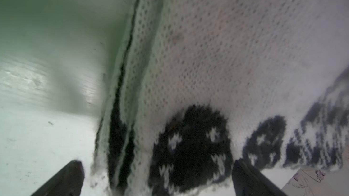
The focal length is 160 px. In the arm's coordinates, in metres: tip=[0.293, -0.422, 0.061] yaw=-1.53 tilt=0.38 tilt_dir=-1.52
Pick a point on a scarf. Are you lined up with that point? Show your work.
Scarf: at (229, 47)
Where the gripper would land: (138, 115)
Gap right in the picture ≈ 0.046 m
Gap up in the picture ≈ 0.061 m
Picture right, in the arm's axes = (cos(yaw), sin(yaw)) = (cos(-1.53), sin(-1.53)) = (0.041, -0.999)
Picture up, in the arm's axes = (-sin(yaw), cos(yaw)) = (0.999, 0.041)
Move = gap right × picture right + gap up × picture up = 0.046 × (0.041, -0.999) + 0.061 × (0.999, 0.041) = (0.063, -0.043) m
Goal = tip + move = (0.293, -0.422) + (0.063, -0.043) = (0.356, -0.465) m
Distance to move = √(0.063² + (-0.043)²) = 0.076 m
Lined up (within 0.02 m)? 0.076 ≥ 0.02, so no
